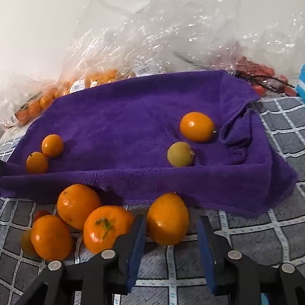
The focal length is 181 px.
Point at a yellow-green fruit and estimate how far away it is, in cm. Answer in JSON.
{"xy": [180, 155], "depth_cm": 16.3}
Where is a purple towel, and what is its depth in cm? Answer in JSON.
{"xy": [122, 128], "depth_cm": 23.2}
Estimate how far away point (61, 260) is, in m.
0.125
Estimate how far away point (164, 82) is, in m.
0.262
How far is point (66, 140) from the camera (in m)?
0.237
